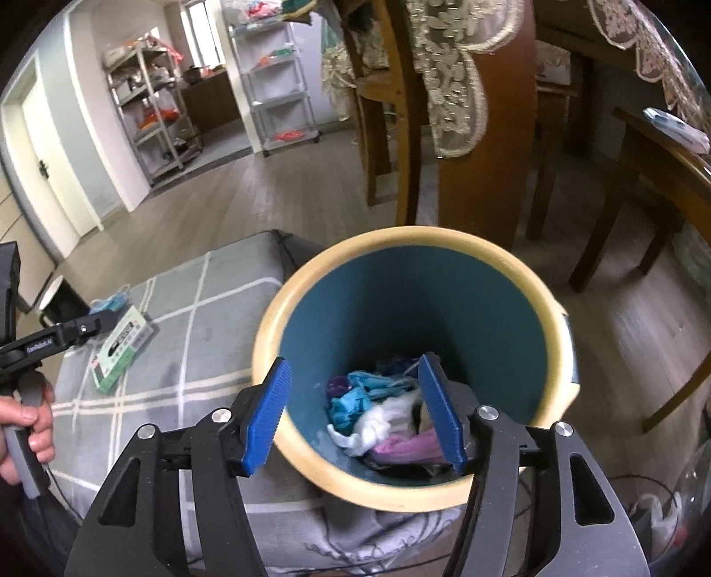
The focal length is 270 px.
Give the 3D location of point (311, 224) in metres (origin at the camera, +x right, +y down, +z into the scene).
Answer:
(-0.137, -0.210, 0.809)

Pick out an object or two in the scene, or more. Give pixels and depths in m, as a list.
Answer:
- bin (551, 400): 0.144 m

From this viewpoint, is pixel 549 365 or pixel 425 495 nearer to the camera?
pixel 425 495

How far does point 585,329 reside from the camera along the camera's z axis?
0.424 meters

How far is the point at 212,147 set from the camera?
6.789 feet

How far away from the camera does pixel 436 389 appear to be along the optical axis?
9.2 cm

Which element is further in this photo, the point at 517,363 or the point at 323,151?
the point at 323,151

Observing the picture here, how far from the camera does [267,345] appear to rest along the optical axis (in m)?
0.216

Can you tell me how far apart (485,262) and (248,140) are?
220.2 cm

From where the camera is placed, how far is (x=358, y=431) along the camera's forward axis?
264 mm

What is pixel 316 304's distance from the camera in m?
0.279

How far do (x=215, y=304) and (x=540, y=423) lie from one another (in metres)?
0.348

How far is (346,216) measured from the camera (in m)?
0.804

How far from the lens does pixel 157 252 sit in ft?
3.024

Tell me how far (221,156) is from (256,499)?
2191 mm

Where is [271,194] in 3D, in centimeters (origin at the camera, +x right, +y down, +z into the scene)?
(-33.9, -39.7, 101.0)

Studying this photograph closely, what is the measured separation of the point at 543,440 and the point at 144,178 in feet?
8.706

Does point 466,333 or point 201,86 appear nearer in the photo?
point 466,333
